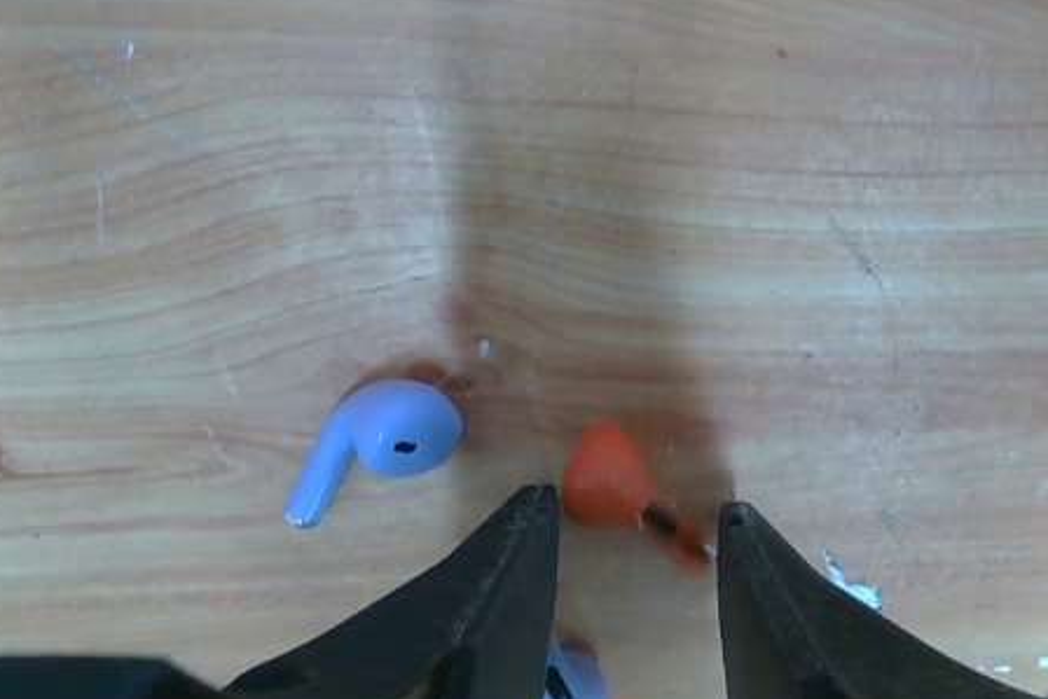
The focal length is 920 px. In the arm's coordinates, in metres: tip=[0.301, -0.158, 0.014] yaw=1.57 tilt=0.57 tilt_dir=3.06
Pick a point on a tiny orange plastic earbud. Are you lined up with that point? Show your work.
Tiny orange plastic earbud: at (607, 478)
Spot straight below the gripper: (629, 512)
Gap right in the image ≈ -0.004 m
Gap up in the image ≈ 0.006 m
Image right, in the arm's axes = (cos(yaw), sin(yaw)) = (cos(1.57), sin(1.57)) = (0.001, 1.000)
Image up, in the arm's axes = (-sin(yaw), cos(yaw)) = (-1.000, 0.001)
Move = gap right * image right + gap up * image up = -0.004 * (0.001, 1.000) + 0.006 * (-1.000, 0.001) = (-0.006, -0.004) m
New position = tip + move = (0.301, -0.158) + (-0.006, -0.004) = (0.295, -0.162) m
Distance to move = sqrt((-0.006)^2 + (-0.004)^2) = 0.007 m
Lined up (within 0.02 m)? 0.007 < 0.02, so yes
